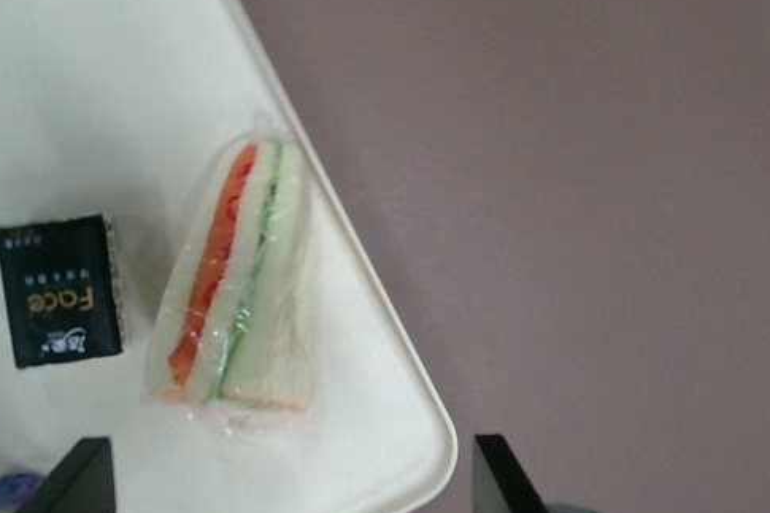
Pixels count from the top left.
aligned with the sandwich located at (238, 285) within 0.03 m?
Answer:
no
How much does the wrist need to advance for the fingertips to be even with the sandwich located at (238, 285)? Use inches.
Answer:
6.7 in ahead.
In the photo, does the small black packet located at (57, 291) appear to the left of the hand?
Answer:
yes
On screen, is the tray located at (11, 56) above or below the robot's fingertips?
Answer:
The tray located at (11, 56) appears above the robot's fingertips in the picture.
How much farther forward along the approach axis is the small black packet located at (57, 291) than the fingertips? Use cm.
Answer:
Looks like 15.1 cm.
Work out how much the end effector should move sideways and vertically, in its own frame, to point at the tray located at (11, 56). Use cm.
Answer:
Move the gripper 16.7 cm to the left and 12.5 cm up.
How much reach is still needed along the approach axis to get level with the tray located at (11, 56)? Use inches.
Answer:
Still 7.5 in.
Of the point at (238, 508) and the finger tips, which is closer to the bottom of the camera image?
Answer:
The point at (238, 508) is closer to the bottom edge than the finger tips.
